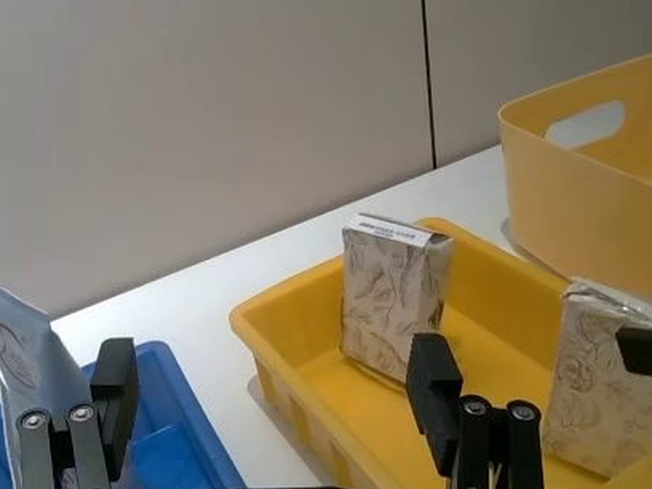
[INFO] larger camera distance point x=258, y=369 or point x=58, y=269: Point x=58, y=269
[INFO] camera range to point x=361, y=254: 0.414 m
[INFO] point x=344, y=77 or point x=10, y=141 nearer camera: Point x=10, y=141
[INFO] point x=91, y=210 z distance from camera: 0.533 m
